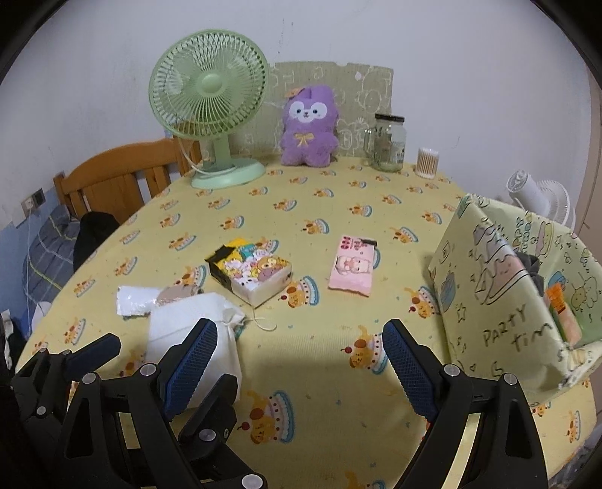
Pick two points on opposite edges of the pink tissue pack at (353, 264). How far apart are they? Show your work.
Physical span ≈ 3.9 cm
Edge pixels: (335, 261), (373, 269)
Span in the image = √((373 − 335)² + (269 − 261)²) = 39 px
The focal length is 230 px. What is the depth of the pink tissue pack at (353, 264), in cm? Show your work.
Depth = focal length × physical span / span in the image = 230 × 3.9 / 39 = 23.0 cm
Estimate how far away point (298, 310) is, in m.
0.195
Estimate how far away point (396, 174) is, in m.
0.486
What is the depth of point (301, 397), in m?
0.135
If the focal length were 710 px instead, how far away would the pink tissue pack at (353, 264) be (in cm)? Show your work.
Depth = focal length × physical span / span in the image = 710 × 3.9 / 39 = 71.0 cm
